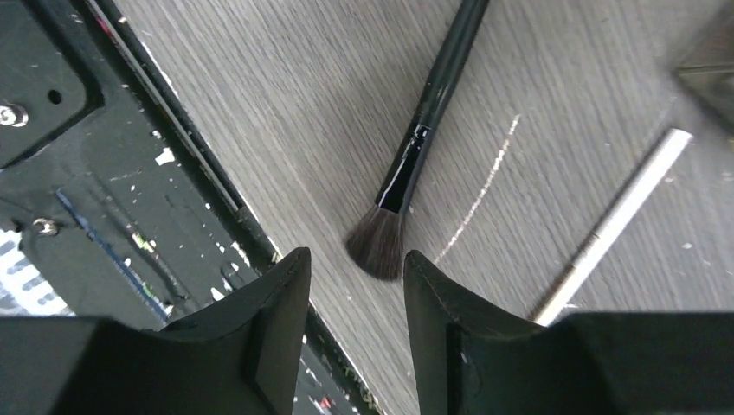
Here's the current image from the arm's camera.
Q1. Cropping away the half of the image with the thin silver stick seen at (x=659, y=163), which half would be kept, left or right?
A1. left

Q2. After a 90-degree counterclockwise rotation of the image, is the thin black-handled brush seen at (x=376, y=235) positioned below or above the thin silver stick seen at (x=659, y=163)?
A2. below

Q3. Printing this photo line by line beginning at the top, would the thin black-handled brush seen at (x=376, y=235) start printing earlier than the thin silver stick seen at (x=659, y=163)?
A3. no

